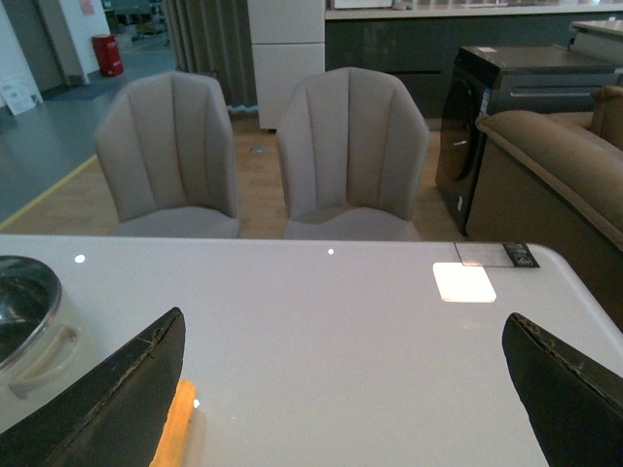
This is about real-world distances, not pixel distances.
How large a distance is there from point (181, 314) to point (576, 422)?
9.1 centimetres

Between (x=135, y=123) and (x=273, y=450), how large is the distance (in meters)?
1.09

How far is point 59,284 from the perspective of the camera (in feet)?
1.38

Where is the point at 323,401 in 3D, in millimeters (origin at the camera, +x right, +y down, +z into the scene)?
(14, 198, 469)

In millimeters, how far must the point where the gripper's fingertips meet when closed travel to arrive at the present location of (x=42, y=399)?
389

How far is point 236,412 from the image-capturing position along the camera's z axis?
450 mm

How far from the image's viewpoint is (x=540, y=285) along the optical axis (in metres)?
0.64

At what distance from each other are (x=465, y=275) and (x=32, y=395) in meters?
0.61

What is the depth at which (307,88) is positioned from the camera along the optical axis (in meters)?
1.14

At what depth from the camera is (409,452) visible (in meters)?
0.42

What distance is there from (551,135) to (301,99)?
0.82 m

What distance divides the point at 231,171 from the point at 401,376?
91.3 cm

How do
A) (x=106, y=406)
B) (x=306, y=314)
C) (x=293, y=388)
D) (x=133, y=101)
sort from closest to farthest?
(x=106, y=406) < (x=293, y=388) < (x=306, y=314) < (x=133, y=101)

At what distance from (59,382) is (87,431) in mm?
382

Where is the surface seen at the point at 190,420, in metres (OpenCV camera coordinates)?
(-0.138, 0.208, 0.437)

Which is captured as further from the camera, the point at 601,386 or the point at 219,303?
the point at 219,303

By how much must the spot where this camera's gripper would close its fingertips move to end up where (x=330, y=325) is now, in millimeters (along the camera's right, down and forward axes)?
(20, 107, 477)

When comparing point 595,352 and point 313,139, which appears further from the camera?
point 313,139

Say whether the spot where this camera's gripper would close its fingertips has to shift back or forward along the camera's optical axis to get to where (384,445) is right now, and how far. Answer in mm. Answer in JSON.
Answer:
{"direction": "forward", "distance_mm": 325}

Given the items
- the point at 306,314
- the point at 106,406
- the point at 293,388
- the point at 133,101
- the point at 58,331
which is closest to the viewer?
the point at 106,406

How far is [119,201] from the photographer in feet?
4.20

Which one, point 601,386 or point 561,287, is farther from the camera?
point 561,287

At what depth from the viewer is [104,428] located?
6.7 cm

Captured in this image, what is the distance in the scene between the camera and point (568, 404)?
0.08m

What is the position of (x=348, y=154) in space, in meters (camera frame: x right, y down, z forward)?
(0.115, -0.267, 1.231)

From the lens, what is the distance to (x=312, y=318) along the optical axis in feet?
1.93

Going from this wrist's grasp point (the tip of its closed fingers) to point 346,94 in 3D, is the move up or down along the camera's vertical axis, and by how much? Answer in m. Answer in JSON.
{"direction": "up", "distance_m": 0.446}
